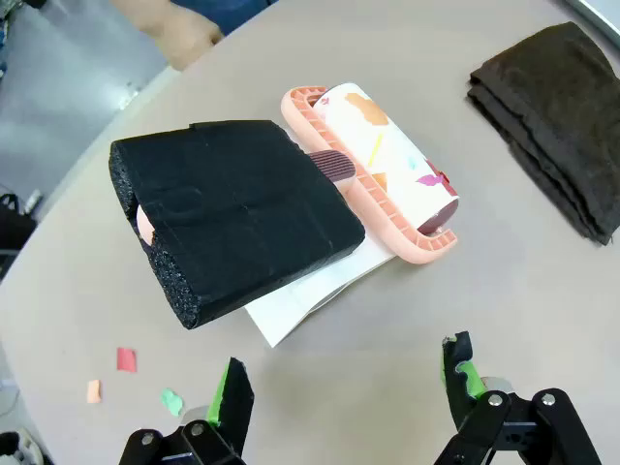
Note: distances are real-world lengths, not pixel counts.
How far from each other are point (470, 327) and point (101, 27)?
1.361 metres

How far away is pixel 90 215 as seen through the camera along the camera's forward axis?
0.964 feet

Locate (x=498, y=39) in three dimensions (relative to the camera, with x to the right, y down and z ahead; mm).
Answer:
(171, -181, 252)

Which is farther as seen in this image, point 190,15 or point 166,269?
point 190,15

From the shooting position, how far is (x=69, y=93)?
1.025 m

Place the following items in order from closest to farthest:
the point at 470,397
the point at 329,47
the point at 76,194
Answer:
the point at 470,397 → the point at 329,47 → the point at 76,194

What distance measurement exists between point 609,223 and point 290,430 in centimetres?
28.8

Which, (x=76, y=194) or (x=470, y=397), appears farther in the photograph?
(x=76, y=194)

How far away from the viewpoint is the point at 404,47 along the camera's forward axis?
26.6 centimetres

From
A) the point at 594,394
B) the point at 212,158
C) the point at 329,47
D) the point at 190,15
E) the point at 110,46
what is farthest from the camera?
the point at 110,46

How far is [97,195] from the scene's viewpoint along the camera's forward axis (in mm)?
296

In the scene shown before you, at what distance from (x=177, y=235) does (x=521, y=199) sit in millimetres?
233

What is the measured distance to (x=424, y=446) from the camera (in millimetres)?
209

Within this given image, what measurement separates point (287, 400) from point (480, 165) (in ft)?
0.729

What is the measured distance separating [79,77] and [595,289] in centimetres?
148.2

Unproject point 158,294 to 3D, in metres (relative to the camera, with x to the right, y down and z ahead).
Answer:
(-0.123, 0.046, 0.265)

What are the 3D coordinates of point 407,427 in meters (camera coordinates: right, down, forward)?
(0.067, 0.132, 0.214)

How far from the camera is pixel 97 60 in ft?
3.321

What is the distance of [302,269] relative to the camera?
0.129 meters

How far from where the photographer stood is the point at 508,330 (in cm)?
21.4

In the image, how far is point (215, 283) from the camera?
0.352 feet

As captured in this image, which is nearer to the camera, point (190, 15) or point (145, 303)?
point (145, 303)

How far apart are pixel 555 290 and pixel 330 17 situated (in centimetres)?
30.0
